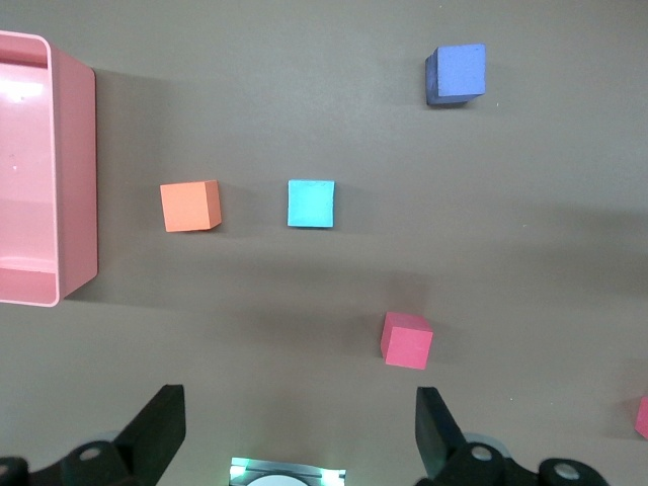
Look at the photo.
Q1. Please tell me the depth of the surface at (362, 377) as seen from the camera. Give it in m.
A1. about 0.630 m

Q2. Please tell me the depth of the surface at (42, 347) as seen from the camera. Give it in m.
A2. about 0.622 m

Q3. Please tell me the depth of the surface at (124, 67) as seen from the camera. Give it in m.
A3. about 0.538 m

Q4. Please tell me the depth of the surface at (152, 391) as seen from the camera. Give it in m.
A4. about 0.636 m

